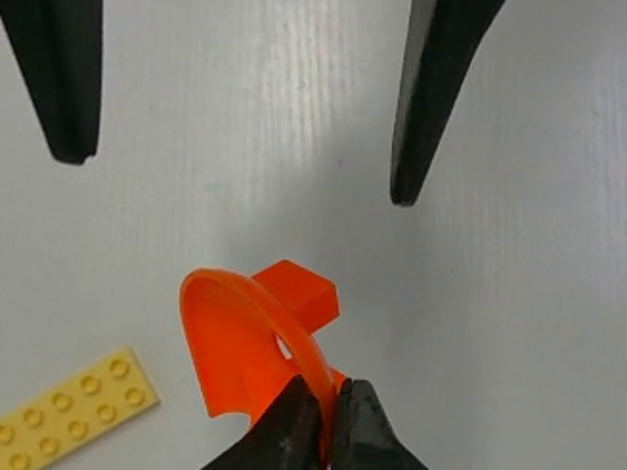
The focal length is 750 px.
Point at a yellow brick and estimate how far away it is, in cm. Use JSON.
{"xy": [109, 392], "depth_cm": 37.1}
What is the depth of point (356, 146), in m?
0.39
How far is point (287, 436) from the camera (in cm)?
11.2
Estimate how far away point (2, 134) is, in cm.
38.6
